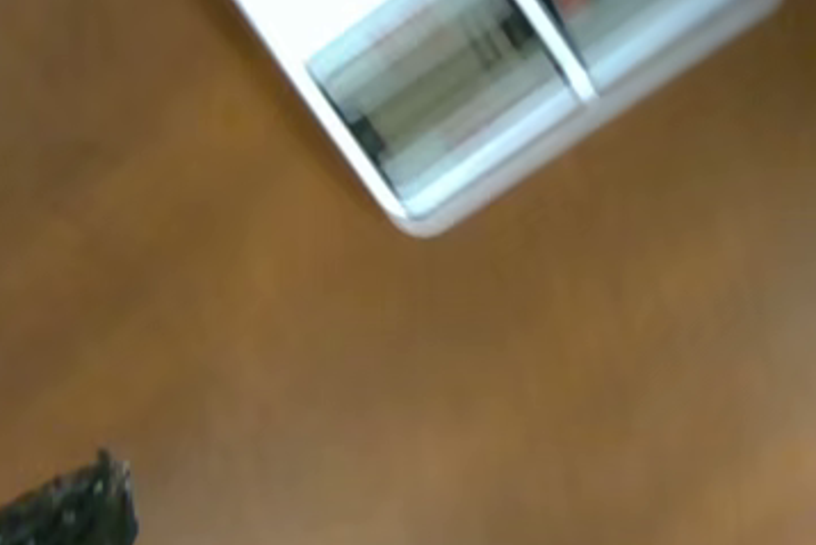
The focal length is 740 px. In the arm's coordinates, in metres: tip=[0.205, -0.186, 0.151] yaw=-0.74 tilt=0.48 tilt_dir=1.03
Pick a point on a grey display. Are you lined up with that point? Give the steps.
Grey display: at (447, 69)
Going straight down, the gripper lands at: (534, 357)
Gap right in the image ≈ -0.028 m
Gap up in the image ≈ 0.095 m
Image right, in the arm's axes = (cos(yaw), sin(yaw)) = (cos(-0.74), sin(-0.74)) = (0.738, -0.674)
Image up, in the arm's axes = (-sin(yaw), cos(yaw)) = (0.674, 0.738)
Move = gap right × image right + gap up × image up = -0.028 × (0.738, -0.674) + 0.095 × (0.674, 0.738) = (0.043, 0.089) m
Target = tip + move = (0.205, -0.186) + (0.043, 0.089) = (0.248, -0.097) m
Length of the move = √(0.043² + 0.089²) = 0.099 m
Lined up (within 0.02 m)? 0.099 ≥ 0.02, so no
